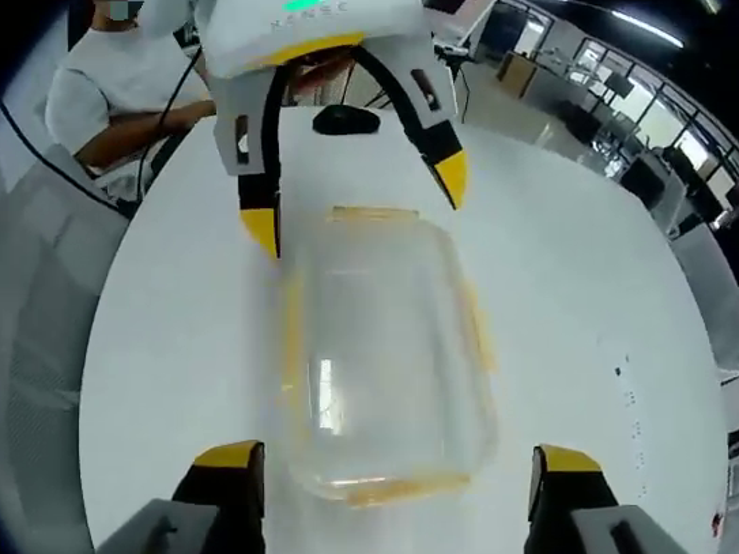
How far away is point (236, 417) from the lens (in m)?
0.176

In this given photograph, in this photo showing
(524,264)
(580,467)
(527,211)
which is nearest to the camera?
(580,467)

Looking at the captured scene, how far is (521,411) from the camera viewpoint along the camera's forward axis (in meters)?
0.202

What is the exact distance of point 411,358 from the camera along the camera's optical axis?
0.220 m

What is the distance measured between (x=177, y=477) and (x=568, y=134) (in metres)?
4.510

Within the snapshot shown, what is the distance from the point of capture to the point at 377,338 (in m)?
0.226

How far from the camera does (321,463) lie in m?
0.167

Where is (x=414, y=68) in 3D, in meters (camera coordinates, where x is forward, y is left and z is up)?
(0.113, -0.019, 0.104)

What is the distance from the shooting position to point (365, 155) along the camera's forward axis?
369mm

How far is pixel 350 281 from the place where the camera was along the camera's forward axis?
0.252m

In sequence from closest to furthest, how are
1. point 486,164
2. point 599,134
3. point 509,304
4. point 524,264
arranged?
point 509,304
point 524,264
point 486,164
point 599,134

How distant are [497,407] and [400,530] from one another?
5.00 inches

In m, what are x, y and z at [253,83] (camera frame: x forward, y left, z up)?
(0.107, 0.057, 0.094)

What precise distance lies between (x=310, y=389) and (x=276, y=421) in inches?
1.39

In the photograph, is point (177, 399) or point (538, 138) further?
point (538, 138)

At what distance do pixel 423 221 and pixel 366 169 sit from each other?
10.7 cm

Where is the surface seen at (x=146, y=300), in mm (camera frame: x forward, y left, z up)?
(214, 215, -15)

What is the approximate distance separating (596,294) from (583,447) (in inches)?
8.23

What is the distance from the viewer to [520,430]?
19.2cm

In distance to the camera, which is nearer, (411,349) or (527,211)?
(411,349)

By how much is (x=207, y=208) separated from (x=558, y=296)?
0.415 meters

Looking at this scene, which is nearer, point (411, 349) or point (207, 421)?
point (207, 421)

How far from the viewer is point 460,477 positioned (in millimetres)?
169
